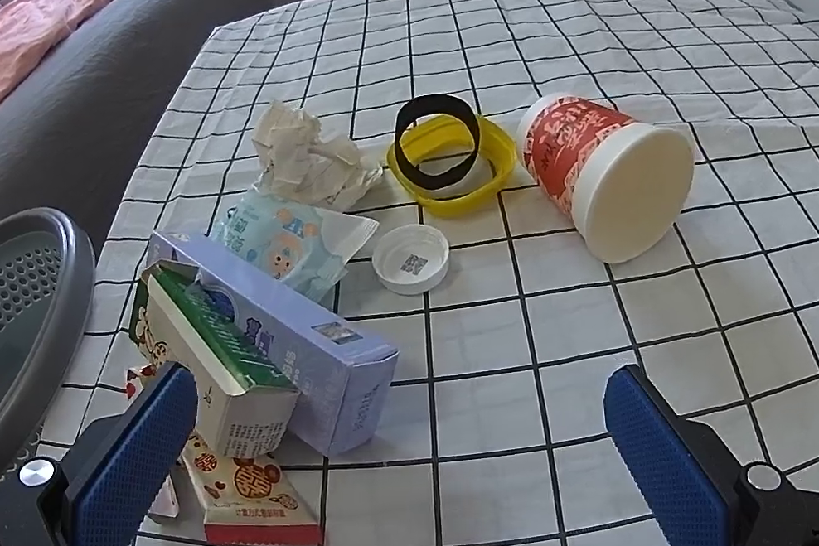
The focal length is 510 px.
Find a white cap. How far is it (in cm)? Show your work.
Position in the image: (408, 255)
Edge pixels: (372, 259), (448, 259)
Apparent span = 448 - 372 = 76 px
Physical span ~ 4.0 cm
Depth = focal length * physical span / apparent span = 510 * 4.0 / 76 = 26.8 cm
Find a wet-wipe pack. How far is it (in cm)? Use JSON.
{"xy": [298, 244], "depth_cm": 25.4}
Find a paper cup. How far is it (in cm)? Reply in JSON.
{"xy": [615, 173], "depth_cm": 20.6}
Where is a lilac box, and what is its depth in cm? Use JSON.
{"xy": [339, 364], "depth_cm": 17.7}
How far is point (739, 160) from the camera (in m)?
0.27
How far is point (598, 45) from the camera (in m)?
0.40
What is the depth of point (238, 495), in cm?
17.4
